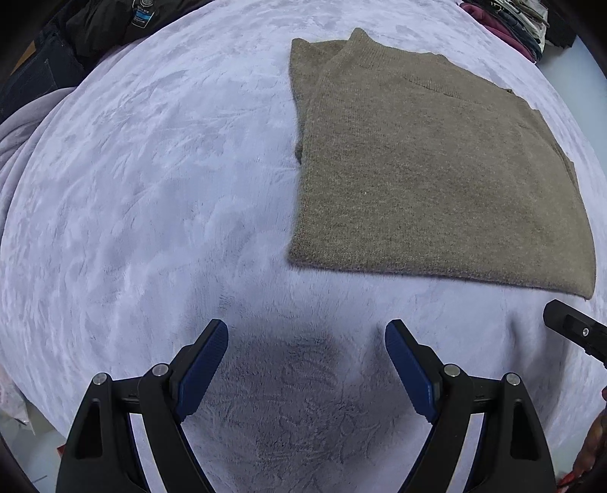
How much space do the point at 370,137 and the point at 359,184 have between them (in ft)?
0.15

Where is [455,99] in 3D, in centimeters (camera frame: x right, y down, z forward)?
(16.1, -17.1, 16.8)

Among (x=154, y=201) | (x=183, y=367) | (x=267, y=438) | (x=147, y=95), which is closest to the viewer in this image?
(x=183, y=367)

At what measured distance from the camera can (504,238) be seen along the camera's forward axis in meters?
0.13

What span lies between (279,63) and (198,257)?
204 millimetres

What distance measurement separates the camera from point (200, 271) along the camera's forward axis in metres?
0.14

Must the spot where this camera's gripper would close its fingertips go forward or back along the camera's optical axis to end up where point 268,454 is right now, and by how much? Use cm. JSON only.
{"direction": "back", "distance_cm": 2.0}

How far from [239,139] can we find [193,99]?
0.08 meters

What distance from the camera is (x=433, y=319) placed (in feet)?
0.42

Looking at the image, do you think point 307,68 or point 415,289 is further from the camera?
point 307,68

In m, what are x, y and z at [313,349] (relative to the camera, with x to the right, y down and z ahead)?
(0.005, 0.051, 0.126)

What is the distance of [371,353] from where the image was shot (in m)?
0.13

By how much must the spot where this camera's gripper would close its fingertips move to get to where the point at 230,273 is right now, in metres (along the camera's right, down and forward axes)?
(-0.044, -0.027, 0.005)

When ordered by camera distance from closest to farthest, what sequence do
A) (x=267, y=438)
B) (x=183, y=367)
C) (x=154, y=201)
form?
1. (x=183, y=367)
2. (x=267, y=438)
3. (x=154, y=201)

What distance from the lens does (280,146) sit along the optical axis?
0.15 meters

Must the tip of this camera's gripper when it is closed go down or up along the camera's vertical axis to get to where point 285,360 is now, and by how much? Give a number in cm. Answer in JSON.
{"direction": "down", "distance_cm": 2.3}

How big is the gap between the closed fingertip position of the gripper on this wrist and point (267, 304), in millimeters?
23

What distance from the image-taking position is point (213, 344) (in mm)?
97

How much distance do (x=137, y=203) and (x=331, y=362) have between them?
0.582 feet

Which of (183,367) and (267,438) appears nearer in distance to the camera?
(183,367)

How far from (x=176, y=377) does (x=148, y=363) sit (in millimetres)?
86

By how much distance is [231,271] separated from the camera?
136 mm

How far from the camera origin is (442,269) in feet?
0.42

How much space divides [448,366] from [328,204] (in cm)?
10.3

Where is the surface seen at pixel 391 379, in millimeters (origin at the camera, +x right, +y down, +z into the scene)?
(52, 72, 121)

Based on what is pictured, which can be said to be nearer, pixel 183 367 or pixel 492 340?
pixel 183 367

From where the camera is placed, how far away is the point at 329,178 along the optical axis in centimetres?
13.7
